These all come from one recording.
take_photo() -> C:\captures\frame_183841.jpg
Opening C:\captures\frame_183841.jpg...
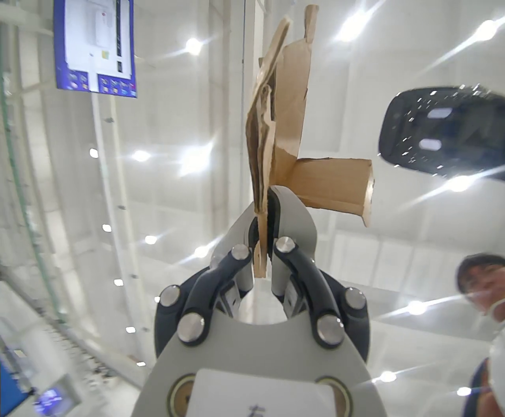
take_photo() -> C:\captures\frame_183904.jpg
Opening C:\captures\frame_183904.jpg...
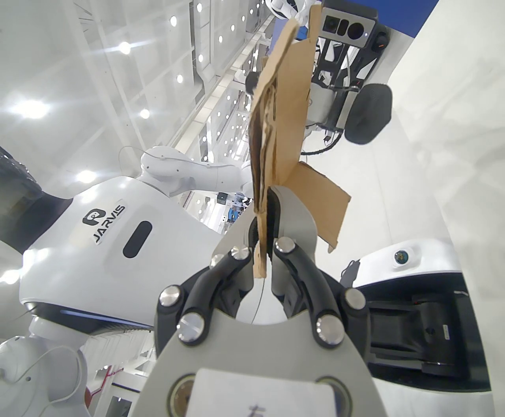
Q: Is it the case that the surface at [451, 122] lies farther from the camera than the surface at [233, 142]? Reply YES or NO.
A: NO.
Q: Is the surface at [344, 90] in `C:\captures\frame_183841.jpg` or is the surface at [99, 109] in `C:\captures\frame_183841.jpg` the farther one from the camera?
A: The surface at [99, 109] in `C:\captures\frame_183841.jpg`.
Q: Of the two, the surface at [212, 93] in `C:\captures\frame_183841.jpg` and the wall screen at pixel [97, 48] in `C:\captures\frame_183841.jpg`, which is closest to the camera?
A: The wall screen at pixel [97, 48] in `C:\captures\frame_183841.jpg`.
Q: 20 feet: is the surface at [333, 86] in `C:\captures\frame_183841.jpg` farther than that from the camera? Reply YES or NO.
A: NO.
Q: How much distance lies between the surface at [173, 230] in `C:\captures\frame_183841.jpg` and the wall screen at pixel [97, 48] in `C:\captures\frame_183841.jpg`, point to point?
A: 11.8 feet.
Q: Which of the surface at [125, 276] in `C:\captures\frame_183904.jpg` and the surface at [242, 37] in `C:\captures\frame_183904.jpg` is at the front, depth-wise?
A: The surface at [125, 276] in `C:\captures\frame_183904.jpg`.
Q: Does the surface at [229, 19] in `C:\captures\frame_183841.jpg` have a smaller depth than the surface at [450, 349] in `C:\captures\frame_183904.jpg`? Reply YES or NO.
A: NO.
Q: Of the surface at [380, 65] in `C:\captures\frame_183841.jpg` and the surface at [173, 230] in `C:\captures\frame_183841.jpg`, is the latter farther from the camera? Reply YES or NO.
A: YES.
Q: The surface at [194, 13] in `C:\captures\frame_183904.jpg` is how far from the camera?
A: 15.1 feet.
